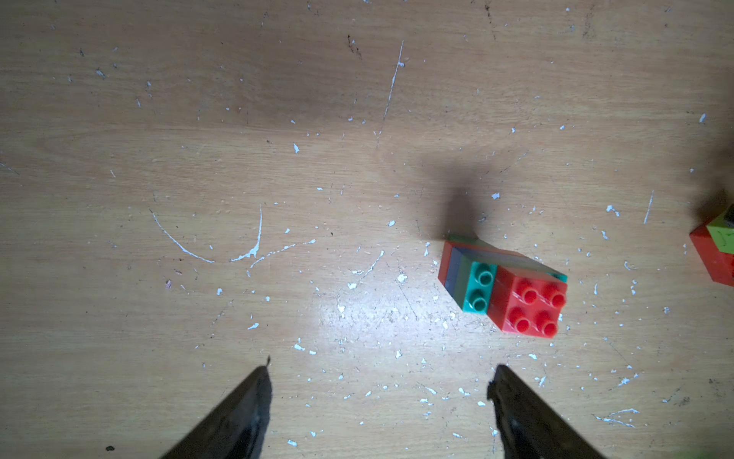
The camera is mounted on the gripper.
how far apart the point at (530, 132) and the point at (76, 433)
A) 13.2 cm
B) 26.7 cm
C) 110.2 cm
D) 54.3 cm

D)

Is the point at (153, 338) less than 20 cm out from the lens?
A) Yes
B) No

B)

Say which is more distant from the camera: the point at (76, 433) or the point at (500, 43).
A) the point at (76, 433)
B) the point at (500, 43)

A)

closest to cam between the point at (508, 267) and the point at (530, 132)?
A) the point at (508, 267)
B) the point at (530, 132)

A)

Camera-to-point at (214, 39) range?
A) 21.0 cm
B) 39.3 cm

A)

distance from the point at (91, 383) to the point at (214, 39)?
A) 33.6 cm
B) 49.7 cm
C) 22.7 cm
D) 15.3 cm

A)

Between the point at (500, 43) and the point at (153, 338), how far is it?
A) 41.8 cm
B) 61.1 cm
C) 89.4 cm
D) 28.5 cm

A)

